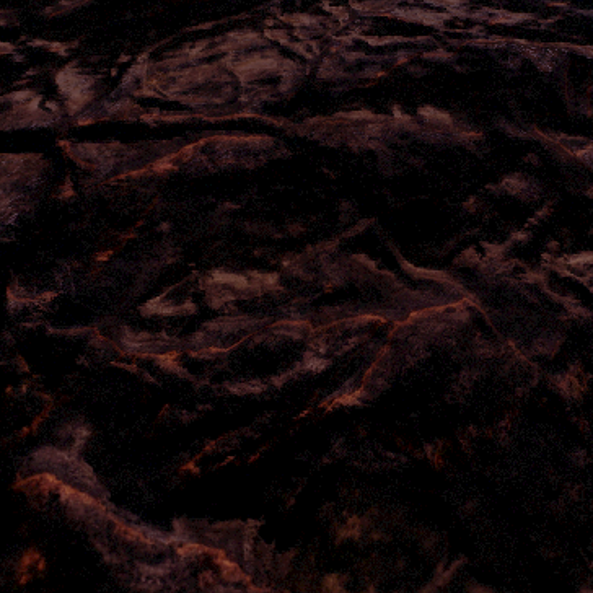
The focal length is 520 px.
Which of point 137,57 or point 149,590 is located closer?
point 149,590

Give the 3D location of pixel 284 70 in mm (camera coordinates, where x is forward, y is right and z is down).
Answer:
(1779, -29, -768)

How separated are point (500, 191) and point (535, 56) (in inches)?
34.0

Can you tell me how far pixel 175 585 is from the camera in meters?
0.73

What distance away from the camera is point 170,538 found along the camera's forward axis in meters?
0.77

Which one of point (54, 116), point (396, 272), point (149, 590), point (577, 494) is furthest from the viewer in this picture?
point (54, 116)

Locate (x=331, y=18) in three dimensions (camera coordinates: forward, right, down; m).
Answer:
(2.17, 0.16, -1.17)

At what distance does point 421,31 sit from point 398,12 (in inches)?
10.7

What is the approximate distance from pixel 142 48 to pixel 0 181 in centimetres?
81

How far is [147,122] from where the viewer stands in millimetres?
1551

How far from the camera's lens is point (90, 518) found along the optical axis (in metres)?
0.79

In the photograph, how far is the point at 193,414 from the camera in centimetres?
91

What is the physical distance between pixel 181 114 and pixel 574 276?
118 cm

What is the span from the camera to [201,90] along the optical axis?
1.69 meters

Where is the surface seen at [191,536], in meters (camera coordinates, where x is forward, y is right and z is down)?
(0.77, -0.14, 0.34)

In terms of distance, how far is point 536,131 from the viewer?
154cm

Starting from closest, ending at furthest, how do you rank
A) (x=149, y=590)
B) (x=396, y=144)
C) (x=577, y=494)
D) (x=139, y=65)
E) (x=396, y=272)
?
(x=149, y=590) < (x=577, y=494) < (x=396, y=272) < (x=396, y=144) < (x=139, y=65)

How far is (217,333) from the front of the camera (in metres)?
1.03

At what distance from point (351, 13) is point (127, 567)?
7.25ft

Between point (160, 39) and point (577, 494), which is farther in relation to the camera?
point (160, 39)

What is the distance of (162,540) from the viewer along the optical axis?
2.53ft

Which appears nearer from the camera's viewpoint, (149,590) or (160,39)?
(149,590)

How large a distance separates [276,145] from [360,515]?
1010 mm
